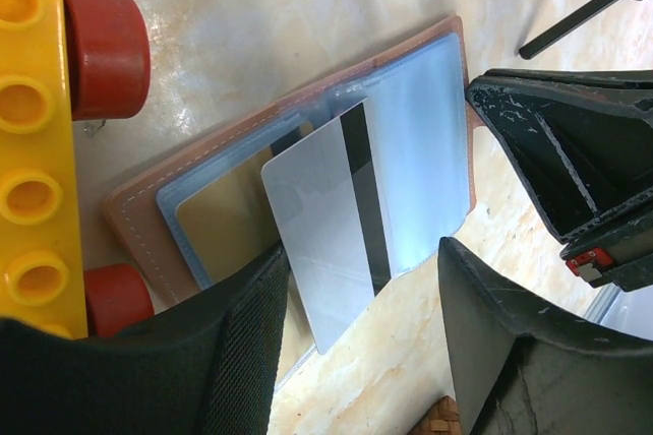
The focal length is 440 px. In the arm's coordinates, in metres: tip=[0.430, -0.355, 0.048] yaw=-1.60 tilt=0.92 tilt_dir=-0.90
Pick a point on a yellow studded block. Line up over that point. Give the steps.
Yellow studded block: pixel (3, 221)
Spot straight below the gripper: (329, 231)
Offset right in the picture: about -0.090 m
Offset up in the picture: about 0.036 m
Picture right, in the arm's axes = (cos(yaw), sin(yaw)) = (cos(-1.60), sin(-1.60)) = (-0.029, -1.000)
Picture up, in the arm's axes = (-sin(yaw), cos(yaw)) = (1.000, -0.029)
Move = offset right * picture right + offset up * picture up = -0.090 * (-0.029, -1.000) + 0.036 * (1.000, -0.029) = (0.039, 0.089) m
Target = tip + move = (0.430, -0.355) + (0.039, 0.089) = (0.469, -0.266) m
Distance to move = sqrt(0.039^2 + 0.089^2) = 0.097 m
Lined up before the move (within 0.02 m)? 0.097 >= 0.02, so no
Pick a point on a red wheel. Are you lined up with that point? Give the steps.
Red wheel: pixel (105, 23)
Spot straight below the gripper: (329, 231)
Offset right in the picture: about -0.068 m
Offset up in the picture: about 0.069 m
Picture right, in the arm's axes = (cos(yaw), sin(yaw)) = (cos(-1.60), sin(-1.60)) = (-0.029, -1.000)
Picture up, in the arm's axes = (-sin(yaw), cos(yaw)) = (1.000, -0.029)
Move = offset right * picture right + offset up * picture up = -0.068 * (-0.029, -1.000) + 0.069 * (1.000, -0.029) = (0.071, 0.066) m
Target = tip + move = (0.430, -0.355) + (0.071, 0.066) = (0.501, -0.289) m
Distance to move = sqrt(0.071^2 + 0.066^2) = 0.097 m
Lined up (within 0.02 m)? 0.097 >= 0.02, so no
